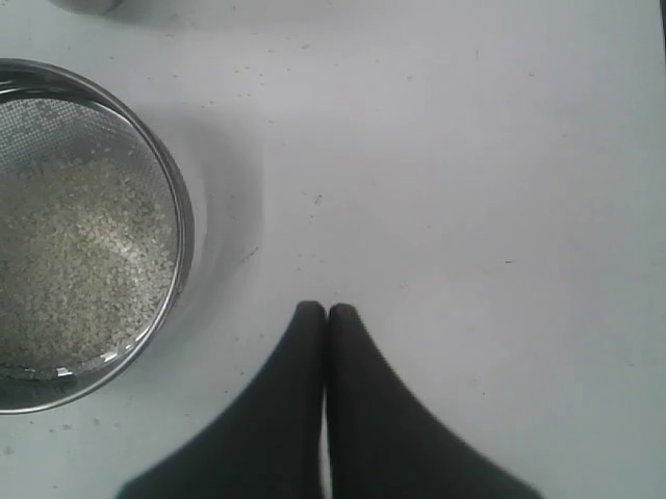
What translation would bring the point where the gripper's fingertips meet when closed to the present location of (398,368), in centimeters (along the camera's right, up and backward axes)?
(4.7, -6.6, -24.2)

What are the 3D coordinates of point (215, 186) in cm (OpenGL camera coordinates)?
(-8.7, 3.3, -38.5)

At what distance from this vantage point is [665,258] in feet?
1.224

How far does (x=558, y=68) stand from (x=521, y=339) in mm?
208

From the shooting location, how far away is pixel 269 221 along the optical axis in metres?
0.380

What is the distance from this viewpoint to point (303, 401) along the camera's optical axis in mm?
82

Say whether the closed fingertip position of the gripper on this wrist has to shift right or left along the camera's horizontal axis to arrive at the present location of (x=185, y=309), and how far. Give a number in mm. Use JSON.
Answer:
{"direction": "left", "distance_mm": 105}

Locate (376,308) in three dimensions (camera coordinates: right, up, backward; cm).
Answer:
(3.2, -5.6, -36.9)

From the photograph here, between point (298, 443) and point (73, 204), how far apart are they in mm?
367

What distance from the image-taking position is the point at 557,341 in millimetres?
365

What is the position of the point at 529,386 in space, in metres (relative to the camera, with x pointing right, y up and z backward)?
(0.137, -0.109, -0.360)

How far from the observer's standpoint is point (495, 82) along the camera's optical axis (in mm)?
396

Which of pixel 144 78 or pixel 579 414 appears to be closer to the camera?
pixel 579 414

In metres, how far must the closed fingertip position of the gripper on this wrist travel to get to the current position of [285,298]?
0.254

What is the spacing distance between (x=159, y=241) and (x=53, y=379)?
11.8cm

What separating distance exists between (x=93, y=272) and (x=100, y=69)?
15.8cm

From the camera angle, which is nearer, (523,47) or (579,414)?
(579,414)

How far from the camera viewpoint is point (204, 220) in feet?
1.249

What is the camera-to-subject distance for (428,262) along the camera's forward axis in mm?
375

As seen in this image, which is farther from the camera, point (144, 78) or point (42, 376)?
point (144, 78)

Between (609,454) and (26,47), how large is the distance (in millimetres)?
523

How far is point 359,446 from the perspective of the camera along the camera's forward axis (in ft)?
0.226

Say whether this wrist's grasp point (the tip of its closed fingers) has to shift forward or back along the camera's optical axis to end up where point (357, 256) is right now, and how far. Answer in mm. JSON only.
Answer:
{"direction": "forward", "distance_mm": 255}

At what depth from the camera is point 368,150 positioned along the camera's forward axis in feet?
1.274

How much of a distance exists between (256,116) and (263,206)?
2.77 inches
